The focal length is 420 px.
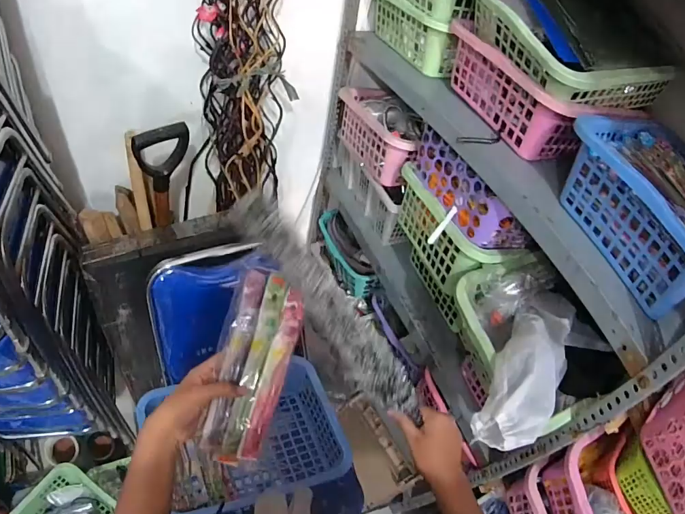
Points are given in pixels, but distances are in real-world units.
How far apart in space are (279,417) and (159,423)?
60.9cm

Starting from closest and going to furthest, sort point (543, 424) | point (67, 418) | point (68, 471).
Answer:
point (543, 424), point (67, 418), point (68, 471)

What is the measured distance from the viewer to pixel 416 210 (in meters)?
0.87

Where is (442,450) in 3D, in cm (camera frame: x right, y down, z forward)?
(13.7, 24.8, 49.1)

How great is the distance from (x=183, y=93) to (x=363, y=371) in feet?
2.64

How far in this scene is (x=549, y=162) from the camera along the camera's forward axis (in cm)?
68.5

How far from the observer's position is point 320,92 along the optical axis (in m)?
1.11

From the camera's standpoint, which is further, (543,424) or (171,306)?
(171,306)

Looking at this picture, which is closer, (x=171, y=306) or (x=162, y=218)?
(x=171, y=306)

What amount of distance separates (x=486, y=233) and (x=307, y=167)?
0.73 m

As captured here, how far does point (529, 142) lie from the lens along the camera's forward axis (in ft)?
2.10

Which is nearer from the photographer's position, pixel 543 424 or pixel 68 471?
pixel 543 424

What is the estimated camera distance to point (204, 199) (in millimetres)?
1146

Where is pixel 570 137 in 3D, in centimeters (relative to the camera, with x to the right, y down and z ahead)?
(41.3, -20.3, 64.0)

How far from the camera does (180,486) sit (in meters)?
0.76

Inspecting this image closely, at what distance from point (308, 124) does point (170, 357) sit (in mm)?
760

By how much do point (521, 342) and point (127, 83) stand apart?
100.7cm

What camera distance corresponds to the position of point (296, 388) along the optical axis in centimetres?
103.6

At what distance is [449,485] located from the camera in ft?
1.51

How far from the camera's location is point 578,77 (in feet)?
1.58

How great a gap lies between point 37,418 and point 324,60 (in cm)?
119.6

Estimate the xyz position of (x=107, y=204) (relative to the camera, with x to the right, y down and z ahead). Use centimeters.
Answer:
(-70.7, -15.8, 111.0)

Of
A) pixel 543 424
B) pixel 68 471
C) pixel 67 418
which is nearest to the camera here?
pixel 543 424
